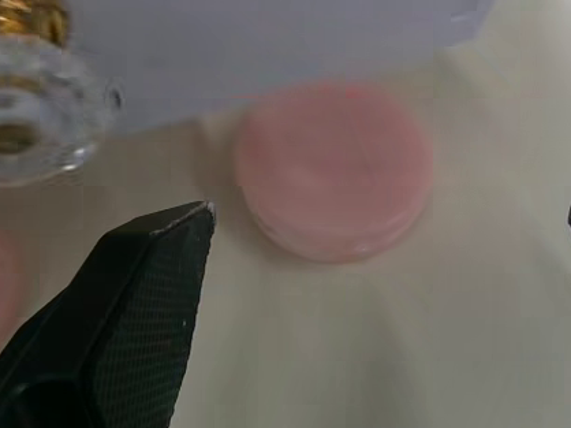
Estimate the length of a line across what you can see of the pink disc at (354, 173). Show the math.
True size ~ 5.6 cm
Opposite edges: (237, 173), (430, 173)
Size in pixels = 430 - 237 = 193 px
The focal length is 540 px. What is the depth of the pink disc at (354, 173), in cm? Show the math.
Depth = focal length * true size / size in pixels = 540 * 5.6 / 193 = 15.7 cm
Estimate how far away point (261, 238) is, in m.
0.143
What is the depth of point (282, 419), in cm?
11.6
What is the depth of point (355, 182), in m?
0.155
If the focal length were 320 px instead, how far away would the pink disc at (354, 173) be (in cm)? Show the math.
Depth = focal length * true size / size in pixels = 320 * 5.6 / 193 = 9.3 cm
